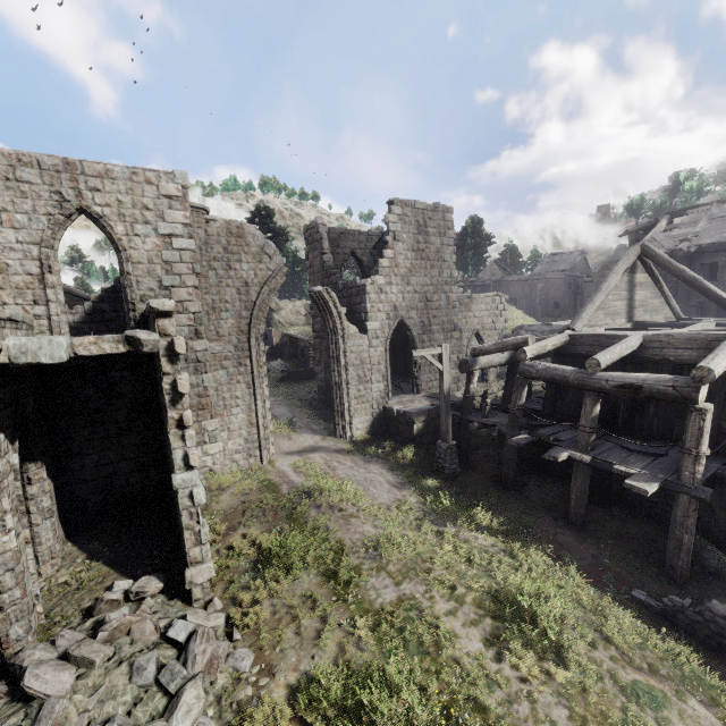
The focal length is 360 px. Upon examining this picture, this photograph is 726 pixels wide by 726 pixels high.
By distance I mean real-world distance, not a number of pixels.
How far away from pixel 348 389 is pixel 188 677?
11121 mm

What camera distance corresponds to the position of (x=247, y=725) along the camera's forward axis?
18.6 ft

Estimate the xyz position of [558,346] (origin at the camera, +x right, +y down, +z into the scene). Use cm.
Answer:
(664, -56, 1232)

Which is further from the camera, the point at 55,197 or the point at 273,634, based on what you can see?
the point at 55,197

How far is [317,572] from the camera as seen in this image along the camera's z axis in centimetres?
885

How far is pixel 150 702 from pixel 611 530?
11.2 m

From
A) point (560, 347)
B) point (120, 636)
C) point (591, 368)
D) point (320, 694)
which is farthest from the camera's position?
point (560, 347)

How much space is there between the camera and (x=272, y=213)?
58.4 meters

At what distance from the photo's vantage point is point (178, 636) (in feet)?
22.0

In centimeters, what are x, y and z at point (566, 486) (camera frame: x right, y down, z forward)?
(698, 422, 1245)

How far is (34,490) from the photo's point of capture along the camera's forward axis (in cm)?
894

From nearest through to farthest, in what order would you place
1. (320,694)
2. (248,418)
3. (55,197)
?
(320,694) → (55,197) → (248,418)

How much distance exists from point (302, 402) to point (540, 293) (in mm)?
41552

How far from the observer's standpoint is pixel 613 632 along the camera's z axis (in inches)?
273

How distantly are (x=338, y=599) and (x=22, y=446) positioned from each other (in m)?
8.25

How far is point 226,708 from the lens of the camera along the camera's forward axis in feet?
19.6

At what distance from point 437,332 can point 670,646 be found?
47.1ft

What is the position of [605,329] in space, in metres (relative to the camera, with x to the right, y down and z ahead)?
(9.16, -1.27, 13.73)

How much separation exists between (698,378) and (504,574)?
609 centimetres

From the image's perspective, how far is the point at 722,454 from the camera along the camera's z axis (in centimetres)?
917

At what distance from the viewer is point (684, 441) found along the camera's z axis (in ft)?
26.6

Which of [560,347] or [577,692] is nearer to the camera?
[577,692]
